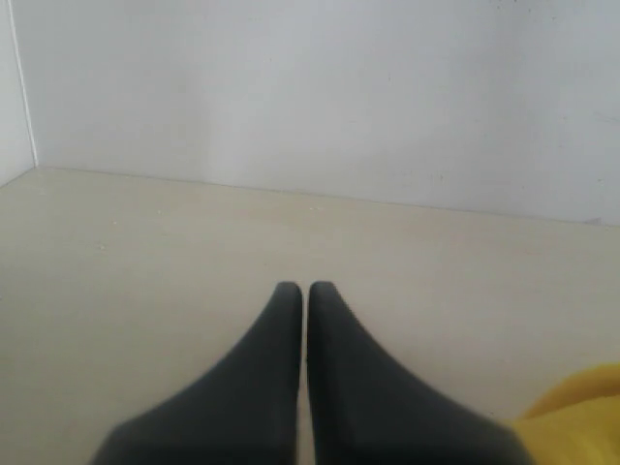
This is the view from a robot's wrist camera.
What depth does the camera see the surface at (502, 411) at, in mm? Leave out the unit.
366
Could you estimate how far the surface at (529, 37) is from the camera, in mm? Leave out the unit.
568
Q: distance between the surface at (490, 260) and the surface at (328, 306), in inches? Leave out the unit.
20.3
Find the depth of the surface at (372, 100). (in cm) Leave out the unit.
63.5
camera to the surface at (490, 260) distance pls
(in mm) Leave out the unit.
571
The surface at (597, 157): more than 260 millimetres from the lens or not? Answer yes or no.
yes
